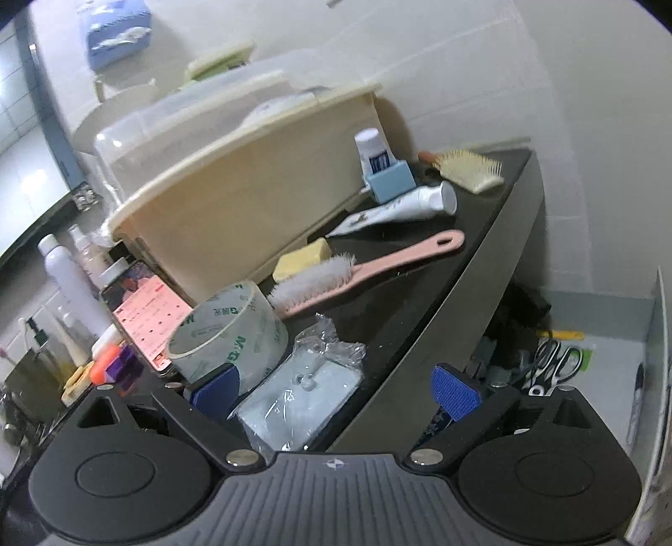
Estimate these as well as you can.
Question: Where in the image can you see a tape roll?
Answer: (229, 332)

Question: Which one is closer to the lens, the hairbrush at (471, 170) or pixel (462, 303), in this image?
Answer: pixel (462, 303)

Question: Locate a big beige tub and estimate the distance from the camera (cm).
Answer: (252, 198), 32 centimetres

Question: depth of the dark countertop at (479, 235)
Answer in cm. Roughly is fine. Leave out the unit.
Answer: 22

